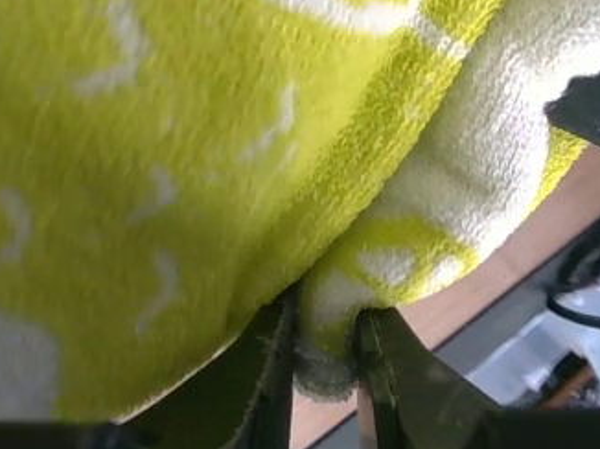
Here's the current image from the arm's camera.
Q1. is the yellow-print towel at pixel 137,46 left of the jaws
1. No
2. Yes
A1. 2

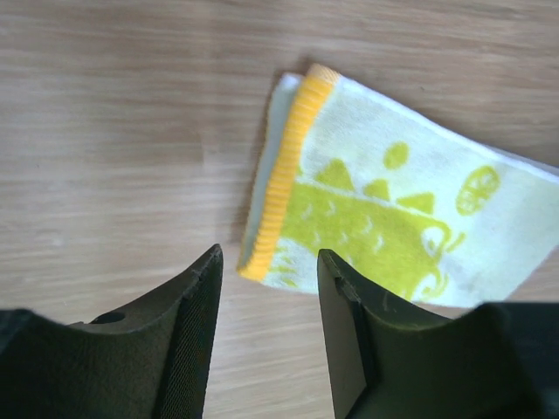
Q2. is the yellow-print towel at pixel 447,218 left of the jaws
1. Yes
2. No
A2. 2

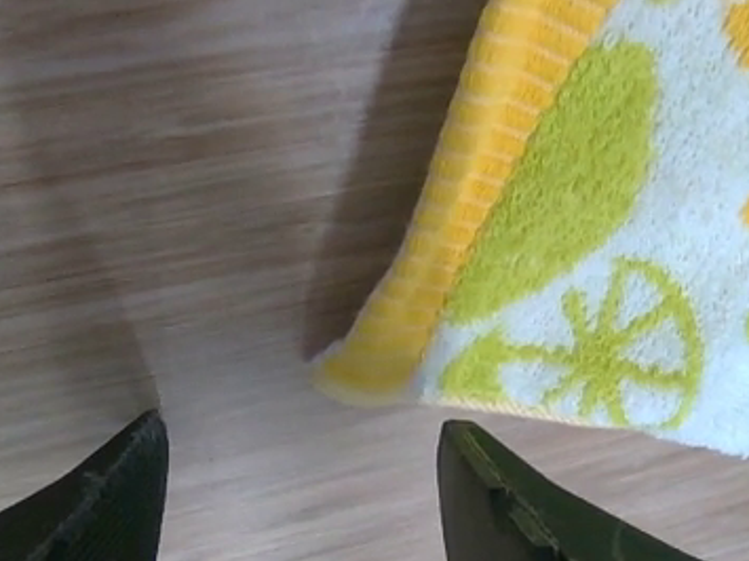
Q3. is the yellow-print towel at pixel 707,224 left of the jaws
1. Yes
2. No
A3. 2

